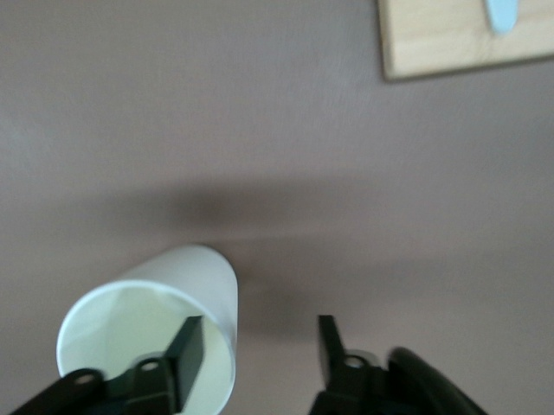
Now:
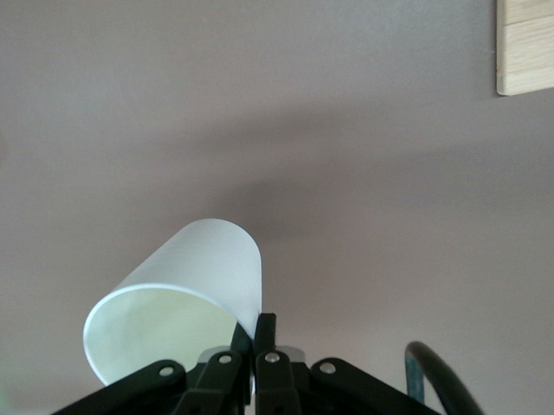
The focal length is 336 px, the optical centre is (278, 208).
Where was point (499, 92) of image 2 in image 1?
[387, 71]
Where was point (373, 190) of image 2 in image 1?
[209, 228]
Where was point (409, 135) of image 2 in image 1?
[260, 137]
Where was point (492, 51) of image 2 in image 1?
[371, 13]
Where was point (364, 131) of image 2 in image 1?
[189, 129]
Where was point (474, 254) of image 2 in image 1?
[373, 335]
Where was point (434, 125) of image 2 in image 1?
[297, 124]
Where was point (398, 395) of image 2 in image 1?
on the gripper
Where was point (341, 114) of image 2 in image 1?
[150, 98]
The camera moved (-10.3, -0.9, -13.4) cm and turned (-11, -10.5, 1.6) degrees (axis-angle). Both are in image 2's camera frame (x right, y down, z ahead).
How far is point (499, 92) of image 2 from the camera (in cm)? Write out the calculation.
Match in image 1: (387, 71)
Lens distortion: small
Corrected for the turn = (387, 71) rotated by (11, 10.5, -1.6) degrees = (472, -33)
Shift in y = -33 − 92 = -125 px
Pixels from centre = -33 − 208 = -241 px
Depth = (focal length × move down − pixels from centre × move ahead) ÷ shift = (336 × (-0.9) − (-241) × (-13.4)) ÷ (-125) = (-302.4 − 3229.4) ÷ (-125) = -3531.8 ÷ (-125) = 28.3 cm
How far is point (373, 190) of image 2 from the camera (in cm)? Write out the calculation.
Match in image 1: (209, 228)
Lens distortion: small
Corrected for the turn = (209, 228) rotated by (11, 10.5, -1.6) degrees = (271, 164)
Shift in x = 271 − 373 = -102 px
Pixels from centre = 271 − 278 = -7 px
Depth = (focal length × move right − pixels from centre × move ahead) ÷ shift = (336 × (-10.3) − (-7) × (-13.4)) ÷ (-102) = (-3460.8 − 93.8) ÷ (-102) = -3554.6 ÷ (-102) = 34.8 cm
